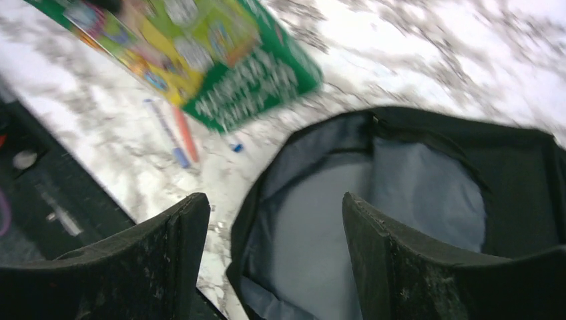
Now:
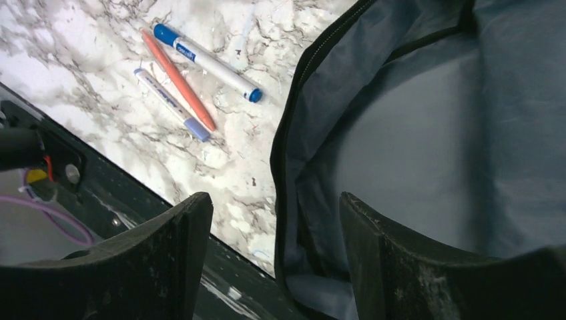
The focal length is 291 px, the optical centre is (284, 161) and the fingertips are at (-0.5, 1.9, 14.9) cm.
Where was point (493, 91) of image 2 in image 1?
[376, 181]
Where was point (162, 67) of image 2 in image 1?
[170, 105]
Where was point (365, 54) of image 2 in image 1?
[319, 145]
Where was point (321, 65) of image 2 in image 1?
[297, 141]
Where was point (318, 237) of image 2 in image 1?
[253, 257]
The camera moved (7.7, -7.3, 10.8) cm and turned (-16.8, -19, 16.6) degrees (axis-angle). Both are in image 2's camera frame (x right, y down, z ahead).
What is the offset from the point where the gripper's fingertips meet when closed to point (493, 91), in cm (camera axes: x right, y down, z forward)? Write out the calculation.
Same point in image 1: (376, 181)
Lens distortion: small
With the camera's turn undone = (376, 181) rotated by (16.8, 19, -16.6) degrees = (494, 40)
Shift in y = 40 - 91 = -51 px
Pixels from centre = 40 - 161 = -121 px
Depth = (focal length * move down - pixels from centre * move ahead) / shift = (291 * (-7.3) - (-121) * 10.8) / (-51) = (-2124.3 - (-1306.8)) / (-51) = -817.5 / (-51) = 16.0 cm
Right of the camera: about 11.7 cm
Down from the camera: about -3.9 cm
Offset = (right, down, depth) - fingertips = (11.7, -3.9, 16.0) - (-0.5, 1.9, 14.9) = (12.2, -5.8, 1.1) cm
Between the fingers? no
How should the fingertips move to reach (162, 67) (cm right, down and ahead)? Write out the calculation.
Same point in image 1: (170, 105)
Lens distortion: small
With the camera's turn undone = (170, 105) rotated by (16.8, 19, -16.6) degrees = (243, 41)
Shift in x = 243 - 162 = 81 px
Pixels from centre = 243 - 284 = -41 px
Depth = (focal length * move right - pixels from centre * move ahead) / shift = (291 * 7.7 - (-41) * 10.8) / 81 = (2240.7 - (-442.8)) / 81 = 2683.5 / 81 = 33.1 cm
Right of the camera: about -14.1 cm
Down from the camera: about -10.9 cm
Offset = (right, down, depth) - fingertips = (-14.1, -10.9, 33.1) - (-0.5, 1.9, 14.9) = (-13.6, -12.8, 18.2) cm
Between the fingers? no
